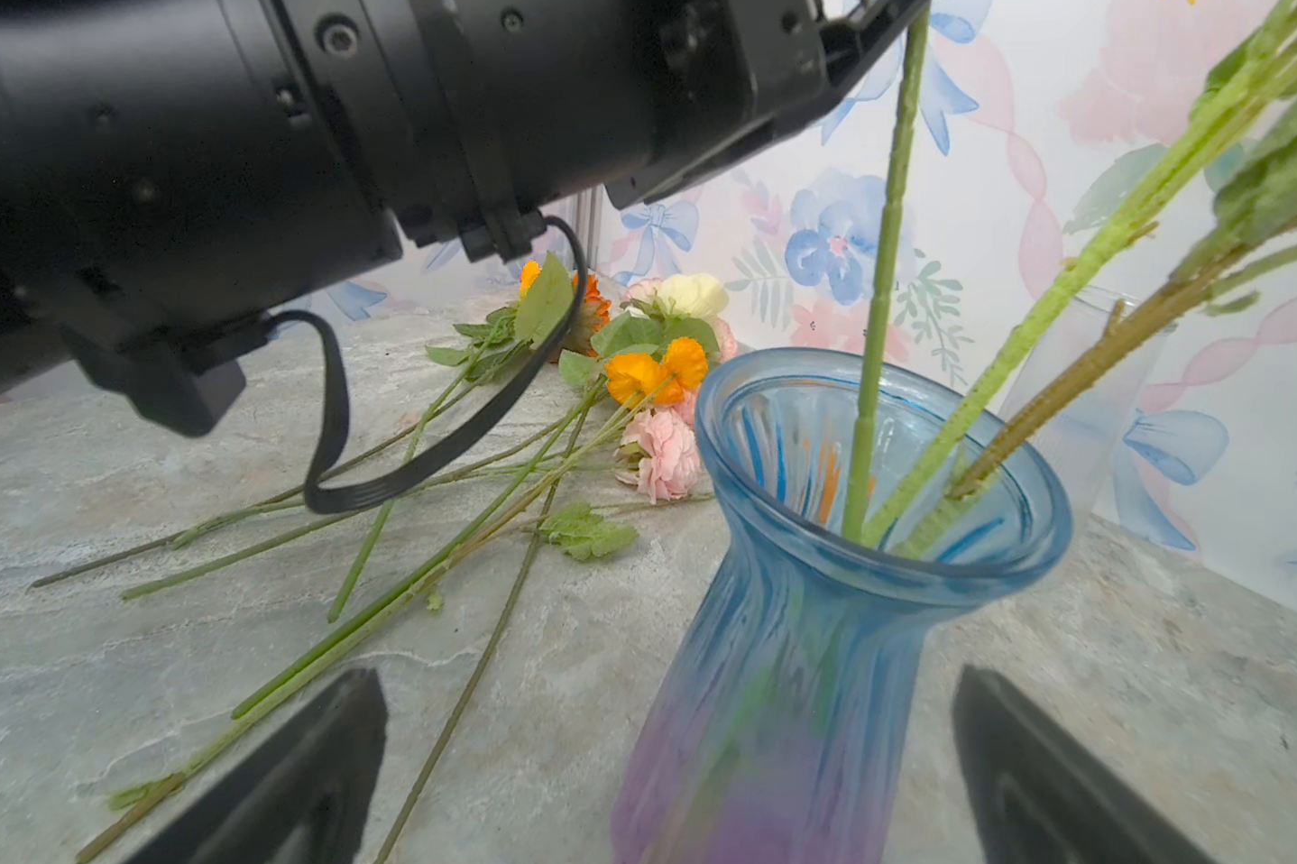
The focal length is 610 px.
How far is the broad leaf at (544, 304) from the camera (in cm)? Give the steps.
True size ~ 7.9 cm
Edges: (524, 340), (565, 269)
Apparent size = sqrt((565 - 524)**2 + (340 - 269)**2) = 82 px
Distance = focal length * true size / apparent size = 610 * 7.9 / 82 = 58.8 cm
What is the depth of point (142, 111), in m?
0.09
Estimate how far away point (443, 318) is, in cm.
69.6
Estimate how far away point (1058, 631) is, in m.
0.42
